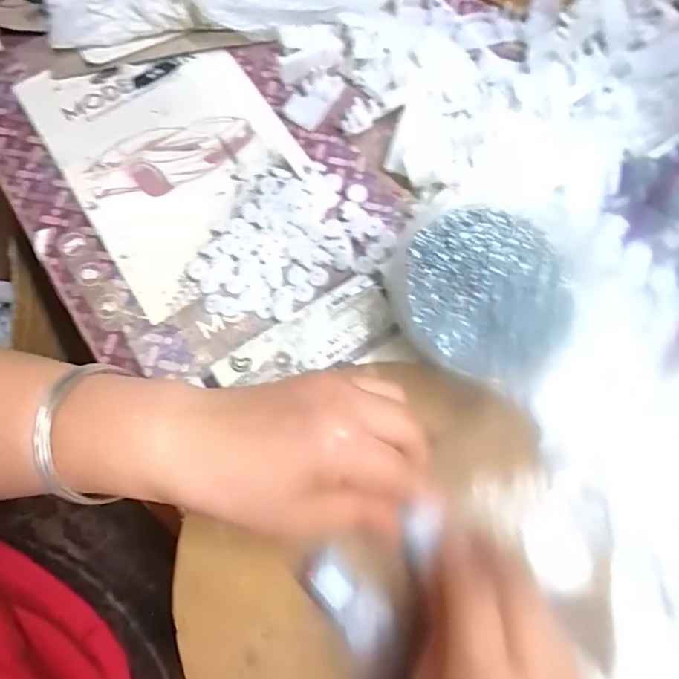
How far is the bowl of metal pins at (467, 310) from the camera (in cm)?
30.0
